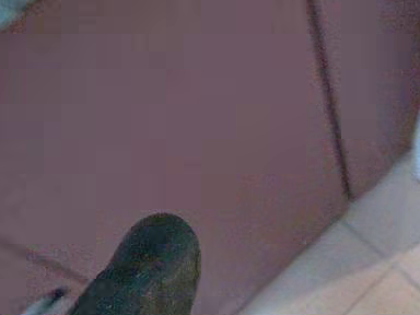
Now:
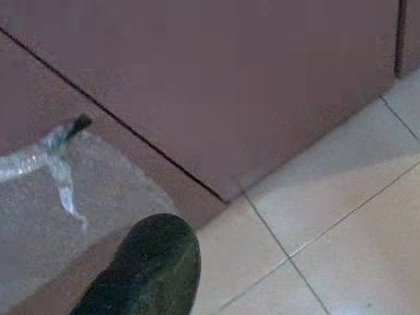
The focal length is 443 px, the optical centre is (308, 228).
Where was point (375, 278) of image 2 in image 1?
out of view
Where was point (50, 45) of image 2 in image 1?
[26, 238]
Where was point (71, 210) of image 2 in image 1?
out of view
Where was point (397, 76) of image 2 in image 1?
[350, 198]
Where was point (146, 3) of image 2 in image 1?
[109, 191]
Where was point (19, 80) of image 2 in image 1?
out of view
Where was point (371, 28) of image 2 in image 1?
[315, 169]
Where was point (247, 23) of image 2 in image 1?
[201, 187]
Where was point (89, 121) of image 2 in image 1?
[63, 292]
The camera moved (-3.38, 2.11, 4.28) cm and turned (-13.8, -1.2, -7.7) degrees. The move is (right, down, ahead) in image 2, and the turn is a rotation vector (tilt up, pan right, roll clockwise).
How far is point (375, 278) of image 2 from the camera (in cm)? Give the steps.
Same point in image 1: out of view, so can't triangulate
Depth ~ 72.5 cm
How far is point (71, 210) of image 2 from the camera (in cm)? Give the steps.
Same point in image 1: out of view, so can't triangulate
Depth ~ 44.7 cm
